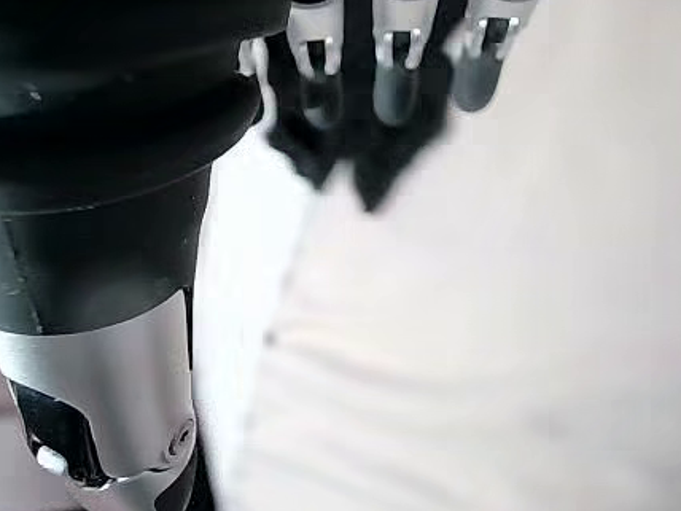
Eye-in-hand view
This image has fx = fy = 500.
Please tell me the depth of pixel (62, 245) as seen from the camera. 56 mm.
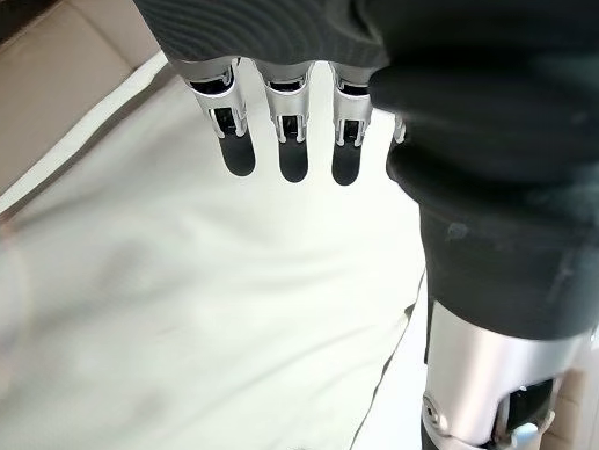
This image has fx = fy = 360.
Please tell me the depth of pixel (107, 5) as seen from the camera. 411 mm.
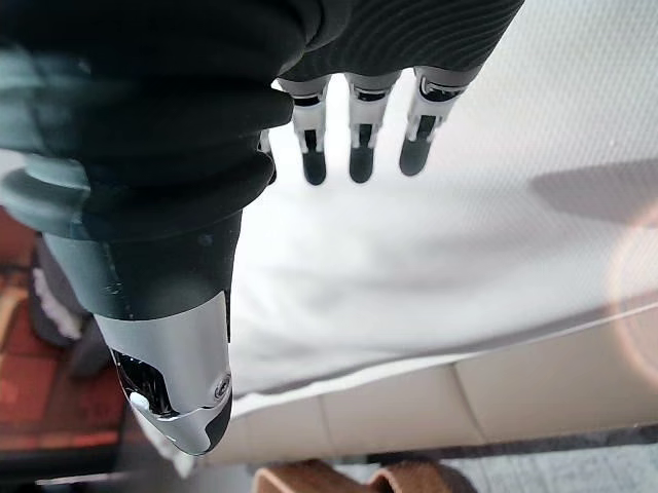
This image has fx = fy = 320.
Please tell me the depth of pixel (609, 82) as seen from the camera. 156 mm.
